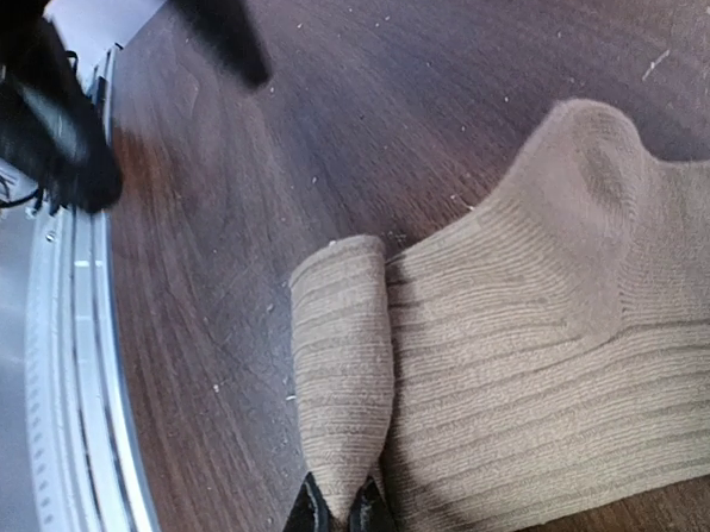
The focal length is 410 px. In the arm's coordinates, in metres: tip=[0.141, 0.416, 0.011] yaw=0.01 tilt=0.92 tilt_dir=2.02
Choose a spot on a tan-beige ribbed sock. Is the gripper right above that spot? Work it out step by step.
Tan-beige ribbed sock: pixel (545, 375)
Spot straight below the gripper: (352, 490)
Error right in the image ≈ 0.051 m
Error up in the image ≈ 0.024 m
Image right, in the arm's axes = (cos(yaw), sin(yaw)) = (cos(0.01), sin(0.01)) = (1.000, 0.010)
Image up, in the arm's axes = (-sin(yaw), cos(yaw)) = (-0.010, 1.000)
Move = error right × image right + error up × image up = 0.051 × (1.000, 0.010) + 0.024 × (-0.010, 1.000) = (0.051, 0.025) m
Target = tip + move = (0.141, 0.416) + (0.051, 0.025) = (0.192, 0.441) m
Distance to move = √(0.051² + 0.025²) = 0.057 m
Lined up (within 0.02 m)? 0.057 ≥ 0.02, so no
